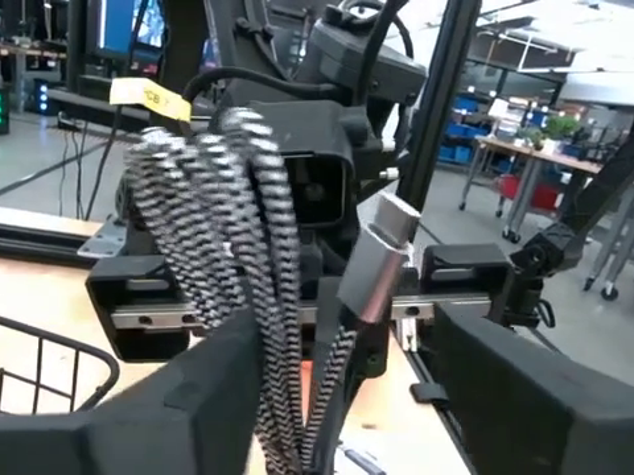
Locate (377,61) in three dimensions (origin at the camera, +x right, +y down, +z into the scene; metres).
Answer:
(0.030, -0.090, 0.220)

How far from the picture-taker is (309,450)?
12.6cm

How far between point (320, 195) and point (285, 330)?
85 millimetres

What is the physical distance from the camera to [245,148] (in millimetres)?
92

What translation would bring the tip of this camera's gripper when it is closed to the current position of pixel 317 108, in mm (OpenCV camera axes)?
(-7, -73, 68)

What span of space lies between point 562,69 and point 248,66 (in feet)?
18.39

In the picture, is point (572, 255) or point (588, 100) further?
point (588, 100)

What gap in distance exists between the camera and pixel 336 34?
0.724 ft

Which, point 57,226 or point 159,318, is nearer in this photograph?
point 159,318

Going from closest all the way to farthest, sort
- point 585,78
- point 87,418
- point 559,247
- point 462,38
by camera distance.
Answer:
point 87,418
point 462,38
point 559,247
point 585,78

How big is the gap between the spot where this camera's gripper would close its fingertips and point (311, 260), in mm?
72

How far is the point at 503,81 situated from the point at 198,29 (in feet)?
17.91

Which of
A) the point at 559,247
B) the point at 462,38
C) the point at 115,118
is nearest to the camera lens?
the point at 462,38

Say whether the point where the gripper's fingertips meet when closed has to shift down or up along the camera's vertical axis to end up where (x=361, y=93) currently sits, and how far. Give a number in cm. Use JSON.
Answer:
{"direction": "up", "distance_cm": 9.5}

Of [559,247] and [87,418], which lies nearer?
[87,418]

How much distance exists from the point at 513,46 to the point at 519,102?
671 mm

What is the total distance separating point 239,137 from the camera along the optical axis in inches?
3.63

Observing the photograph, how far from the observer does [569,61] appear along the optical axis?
481.6cm

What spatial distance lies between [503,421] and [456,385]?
1.8 cm

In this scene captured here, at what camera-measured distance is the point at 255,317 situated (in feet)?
0.32

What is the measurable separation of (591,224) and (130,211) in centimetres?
65.3

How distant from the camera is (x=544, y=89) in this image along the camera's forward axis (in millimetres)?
5037

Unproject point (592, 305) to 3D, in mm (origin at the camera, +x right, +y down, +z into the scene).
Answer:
(2174, 538, 3407)

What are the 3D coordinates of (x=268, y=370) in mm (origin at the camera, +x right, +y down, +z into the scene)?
(-12, 33, 105)

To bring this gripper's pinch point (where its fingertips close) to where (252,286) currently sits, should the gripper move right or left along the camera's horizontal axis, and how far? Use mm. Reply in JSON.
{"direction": "left", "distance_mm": 22}

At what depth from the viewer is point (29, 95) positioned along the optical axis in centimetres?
494.6

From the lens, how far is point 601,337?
9.362 feet
